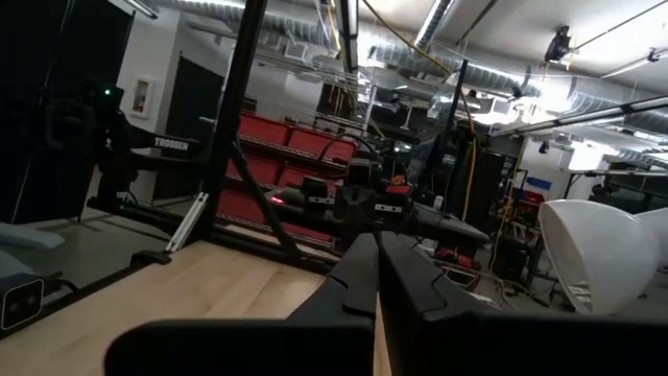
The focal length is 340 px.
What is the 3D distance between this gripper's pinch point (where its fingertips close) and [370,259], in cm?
2.5

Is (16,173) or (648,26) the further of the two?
(648,26)

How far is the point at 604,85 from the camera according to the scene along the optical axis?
13.164ft

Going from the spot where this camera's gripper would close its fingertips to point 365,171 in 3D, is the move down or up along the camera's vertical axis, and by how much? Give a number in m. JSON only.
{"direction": "up", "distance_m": 0.050}

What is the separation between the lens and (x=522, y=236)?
4.46m

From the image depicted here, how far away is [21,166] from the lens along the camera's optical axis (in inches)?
89.15

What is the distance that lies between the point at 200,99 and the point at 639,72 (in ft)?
15.27

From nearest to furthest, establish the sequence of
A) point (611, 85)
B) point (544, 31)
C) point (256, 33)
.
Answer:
1. point (256, 33)
2. point (544, 31)
3. point (611, 85)

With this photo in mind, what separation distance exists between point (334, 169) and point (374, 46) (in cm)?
220.7

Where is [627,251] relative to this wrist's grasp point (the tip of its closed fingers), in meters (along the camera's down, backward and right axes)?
(0.041, -0.214, 0.268)

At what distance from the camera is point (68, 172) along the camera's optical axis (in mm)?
2568

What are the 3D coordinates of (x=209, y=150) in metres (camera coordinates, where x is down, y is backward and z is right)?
(-0.087, -0.774, -0.291)

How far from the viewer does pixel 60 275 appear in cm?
41.9

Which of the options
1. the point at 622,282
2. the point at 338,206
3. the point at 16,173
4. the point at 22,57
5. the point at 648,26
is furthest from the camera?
the point at 648,26

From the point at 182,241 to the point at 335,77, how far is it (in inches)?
173.98

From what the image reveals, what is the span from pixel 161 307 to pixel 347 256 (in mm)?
481

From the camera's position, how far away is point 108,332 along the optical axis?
0.39 meters

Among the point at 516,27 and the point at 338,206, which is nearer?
the point at 338,206

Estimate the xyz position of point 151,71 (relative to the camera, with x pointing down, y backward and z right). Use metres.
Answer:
(-1.409, -4.054, -2.225)

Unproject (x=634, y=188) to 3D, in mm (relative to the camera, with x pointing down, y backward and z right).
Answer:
(-6, -4195, 3695)

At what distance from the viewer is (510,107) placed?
489.6 cm

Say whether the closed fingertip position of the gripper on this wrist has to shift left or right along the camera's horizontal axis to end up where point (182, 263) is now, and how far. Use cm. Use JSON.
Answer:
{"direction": "left", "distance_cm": 29.8}

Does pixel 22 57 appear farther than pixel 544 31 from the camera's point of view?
No

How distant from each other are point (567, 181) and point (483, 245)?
487.1 cm

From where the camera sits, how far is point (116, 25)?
8.601 feet

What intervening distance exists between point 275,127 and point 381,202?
2097 mm

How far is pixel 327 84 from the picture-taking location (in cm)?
484.1
